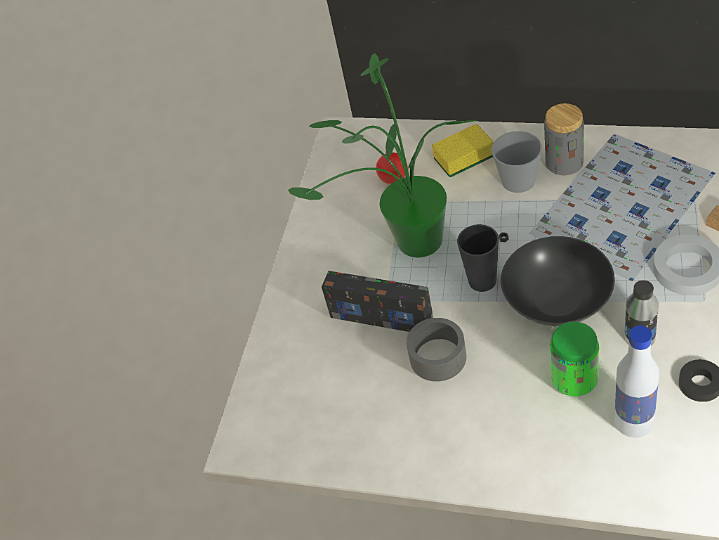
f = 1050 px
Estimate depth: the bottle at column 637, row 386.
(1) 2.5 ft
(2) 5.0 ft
(2) 5.0 ft
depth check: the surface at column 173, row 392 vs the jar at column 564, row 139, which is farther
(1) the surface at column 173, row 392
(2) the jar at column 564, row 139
(1) the surface at column 173, row 392
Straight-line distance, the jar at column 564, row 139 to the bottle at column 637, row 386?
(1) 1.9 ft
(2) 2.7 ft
(1) 1.9 ft
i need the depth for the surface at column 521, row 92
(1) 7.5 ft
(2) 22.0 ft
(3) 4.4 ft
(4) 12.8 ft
(1) 7.5 ft
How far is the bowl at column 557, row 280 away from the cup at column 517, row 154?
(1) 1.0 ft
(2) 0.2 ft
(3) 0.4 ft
(1) 1.0 ft
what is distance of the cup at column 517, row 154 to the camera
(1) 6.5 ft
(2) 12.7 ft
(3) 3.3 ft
(1) 6.5 ft
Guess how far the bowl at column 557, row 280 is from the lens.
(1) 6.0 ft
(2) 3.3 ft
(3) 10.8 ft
(1) 6.0 ft
